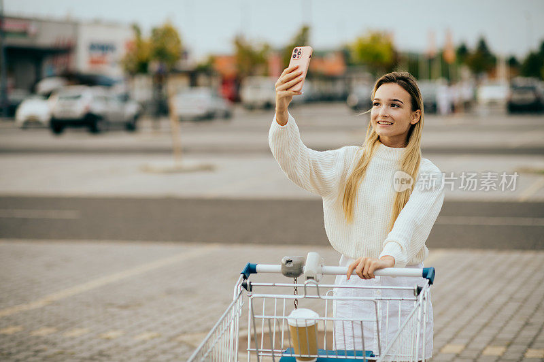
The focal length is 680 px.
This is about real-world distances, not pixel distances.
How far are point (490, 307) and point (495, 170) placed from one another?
9440 mm

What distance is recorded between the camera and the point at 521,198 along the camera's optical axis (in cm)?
1156

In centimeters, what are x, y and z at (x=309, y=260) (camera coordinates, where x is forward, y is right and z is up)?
(253, 14, -30)

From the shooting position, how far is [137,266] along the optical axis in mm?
7445

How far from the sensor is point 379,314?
2.75 m

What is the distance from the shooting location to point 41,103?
34.4 metres

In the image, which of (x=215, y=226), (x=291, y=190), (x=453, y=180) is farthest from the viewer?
(x=291, y=190)

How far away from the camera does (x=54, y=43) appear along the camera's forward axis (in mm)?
50312

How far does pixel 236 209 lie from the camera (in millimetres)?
11023

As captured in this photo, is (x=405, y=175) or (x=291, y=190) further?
(x=291, y=190)

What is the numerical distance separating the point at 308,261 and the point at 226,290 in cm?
397

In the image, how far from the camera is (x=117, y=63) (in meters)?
50.6

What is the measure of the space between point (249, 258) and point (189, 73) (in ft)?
154

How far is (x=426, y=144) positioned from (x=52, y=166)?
1134 cm

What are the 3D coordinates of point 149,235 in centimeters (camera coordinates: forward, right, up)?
(912, -164, -73)

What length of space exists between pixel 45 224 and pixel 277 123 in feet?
26.8

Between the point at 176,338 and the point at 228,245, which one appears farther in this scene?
the point at 228,245

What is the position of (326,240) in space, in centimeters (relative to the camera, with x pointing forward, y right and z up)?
(867, 70, -76)

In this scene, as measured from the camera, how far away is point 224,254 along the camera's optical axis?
7.93 meters

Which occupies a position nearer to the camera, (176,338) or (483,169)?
(176,338)

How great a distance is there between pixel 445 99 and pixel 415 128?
3560cm

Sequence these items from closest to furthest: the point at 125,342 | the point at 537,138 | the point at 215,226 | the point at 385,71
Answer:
the point at 125,342
the point at 215,226
the point at 537,138
the point at 385,71

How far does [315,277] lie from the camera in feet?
8.20
